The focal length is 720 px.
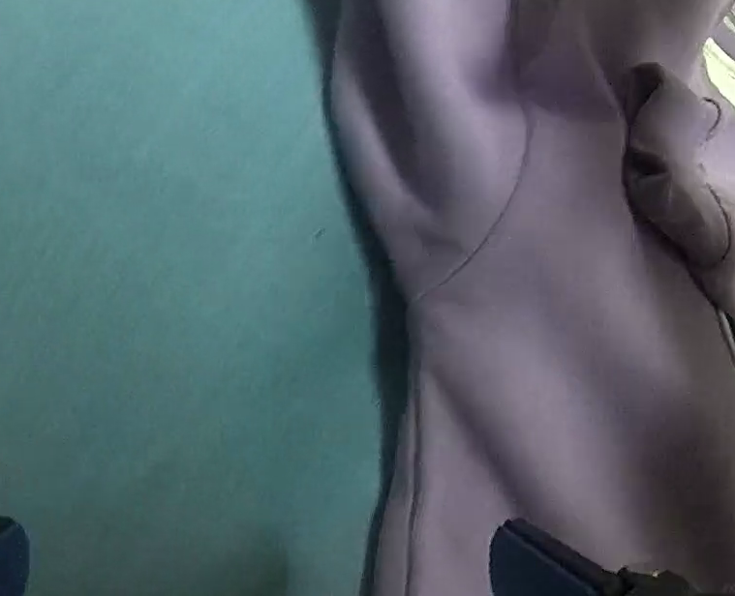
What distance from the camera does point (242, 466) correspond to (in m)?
0.22

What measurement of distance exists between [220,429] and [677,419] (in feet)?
0.61

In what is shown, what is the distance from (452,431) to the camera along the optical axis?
0.24m

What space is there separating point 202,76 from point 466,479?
17.3 cm

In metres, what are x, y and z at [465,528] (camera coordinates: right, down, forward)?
(0.035, 0.078, 0.238)

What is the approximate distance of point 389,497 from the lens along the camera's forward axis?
0.24m

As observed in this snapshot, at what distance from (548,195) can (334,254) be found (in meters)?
0.09

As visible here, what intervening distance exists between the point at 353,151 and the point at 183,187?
64 millimetres

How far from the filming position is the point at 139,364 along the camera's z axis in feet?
0.72

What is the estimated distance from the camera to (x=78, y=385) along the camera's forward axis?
0.21m

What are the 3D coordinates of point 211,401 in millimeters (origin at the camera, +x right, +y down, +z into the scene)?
(-50, 33, 226)

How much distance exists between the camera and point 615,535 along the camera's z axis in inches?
10.02

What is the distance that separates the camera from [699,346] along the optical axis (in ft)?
0.97

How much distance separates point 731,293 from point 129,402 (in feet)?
0.88

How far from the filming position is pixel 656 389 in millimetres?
281

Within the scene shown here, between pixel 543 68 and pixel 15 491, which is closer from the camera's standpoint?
pixel 15 491

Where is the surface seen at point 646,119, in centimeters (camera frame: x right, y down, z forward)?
(12.8, -8.2, 30.4)

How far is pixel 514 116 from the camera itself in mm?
285

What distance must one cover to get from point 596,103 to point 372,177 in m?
0.12
